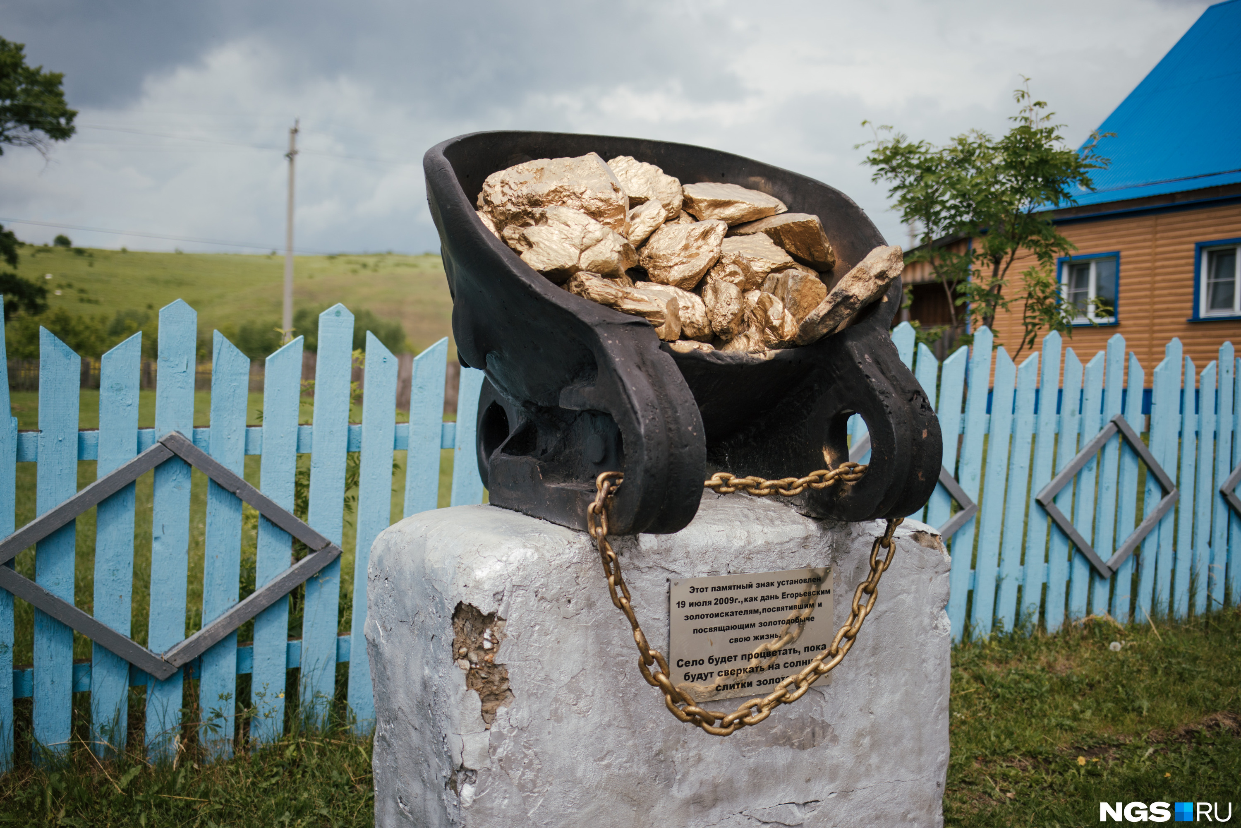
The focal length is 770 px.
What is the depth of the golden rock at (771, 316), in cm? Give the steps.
Endpoints: (752, 290), (790, 347)
Physical size ≈ 15.6 cm
Size in pixels = √((790 − 752)² + (347 − 290)²) = 69 px
Depth = focal length × physical size ÷ size in pixels = 770 × 15.6 ÷ 69 = 174.1 cm
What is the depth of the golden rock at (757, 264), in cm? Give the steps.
Endpoints: (714, 266), (795, 265)
Physical size ≈ 19.1 cm
Size in pixels = √((795 − 714)² + (266 − 265)²) = 81 px
Depth = focal length × physical size ÷ size in pixels = 770 × 19.1 ÷ 81 = 181.6 cm
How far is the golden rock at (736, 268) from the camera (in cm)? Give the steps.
Endpoints: (716, 263), (765, 278)
Physical size ≈ 12.1 cm
Size in pixels = √((765 − 716)² + (278 − 263)²) = 51 px
Depth = focal length × physical size ÷ size in pixels = 770 × 12.1 ÷ 51 = 182.7 cm
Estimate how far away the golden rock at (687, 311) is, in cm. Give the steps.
Endpoints: (652, 282), (708, 341)
Physical size ≈ 18.0 cm
Size in pixels = √((708 − 652)² + (341 − 282)²) = 81 px
Depth = focal length × physical size ÷ size in pixels = 770 × 18.0 ÷ 81 = 171.1 cm
